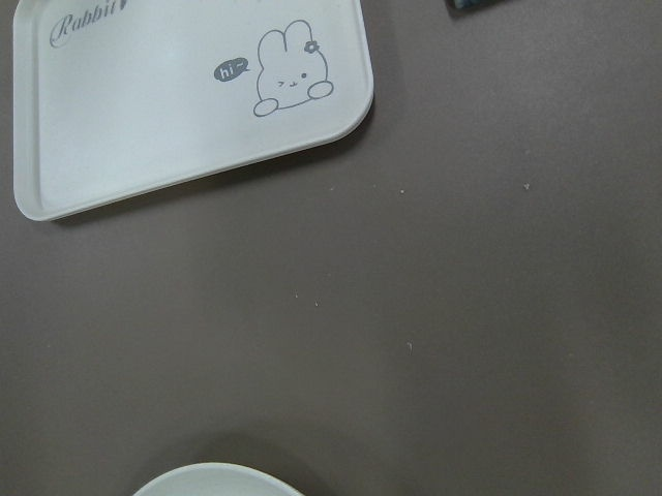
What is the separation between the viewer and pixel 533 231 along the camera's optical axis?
0.874ft

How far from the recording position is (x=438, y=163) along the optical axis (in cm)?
29.0

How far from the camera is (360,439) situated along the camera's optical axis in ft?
0.924

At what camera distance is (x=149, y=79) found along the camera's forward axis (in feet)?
1.225

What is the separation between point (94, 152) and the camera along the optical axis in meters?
0.381

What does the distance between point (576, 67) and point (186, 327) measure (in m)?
0.293

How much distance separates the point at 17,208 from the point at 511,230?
0.393 m

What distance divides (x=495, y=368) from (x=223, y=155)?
22.5 centimetres

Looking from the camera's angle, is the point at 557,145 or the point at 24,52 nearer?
the point at 557,145

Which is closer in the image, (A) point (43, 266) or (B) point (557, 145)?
(B) point (557, 145)

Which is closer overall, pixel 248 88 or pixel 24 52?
pixel 248 88

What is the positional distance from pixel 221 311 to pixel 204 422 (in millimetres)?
73

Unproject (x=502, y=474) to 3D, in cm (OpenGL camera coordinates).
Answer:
(9.0, -12.2, -25.4)

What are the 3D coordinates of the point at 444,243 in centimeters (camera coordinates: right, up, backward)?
(6.6, 0.2, -28.2)

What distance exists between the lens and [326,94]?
1.046 feet

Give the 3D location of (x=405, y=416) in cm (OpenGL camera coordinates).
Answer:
(4.2, -9.8, -27.5)

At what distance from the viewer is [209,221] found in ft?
1.108

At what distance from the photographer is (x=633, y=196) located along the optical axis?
9.94 inches

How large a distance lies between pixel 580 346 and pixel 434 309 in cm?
7.7

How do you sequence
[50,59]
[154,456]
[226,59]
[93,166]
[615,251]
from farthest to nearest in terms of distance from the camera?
1. [50,59]
2. [93,166]
3. [226,59]
4. [154,456]
5. [615,251]

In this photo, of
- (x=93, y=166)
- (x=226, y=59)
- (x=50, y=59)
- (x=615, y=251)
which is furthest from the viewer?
(x=50, y=59)

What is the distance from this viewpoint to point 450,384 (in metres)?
0.269

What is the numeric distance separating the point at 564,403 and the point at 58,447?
34.8cm
